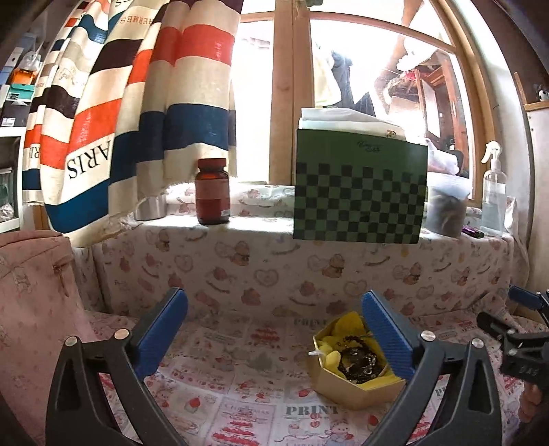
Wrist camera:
The depth of point (273, 400) is 164 mm.
Between point (273, 400) and point (298, 204), the distance is 221 mm.
In camera coordinates, point (254, 375) has a depth of 202 mm.
Point (357, 211) lies at roughly 237 mm from the camera.
Between point (147, 197) and point (254, 375), the distance is 257 mm.
Point (298, 204) appears at a camera distance of 244 mm.
Measured in 3D, the distance from point (357, 211) to point (179, 360) is 287 mm.
From the viewpoint of this photo, point (179, 360) is 209 mm away.
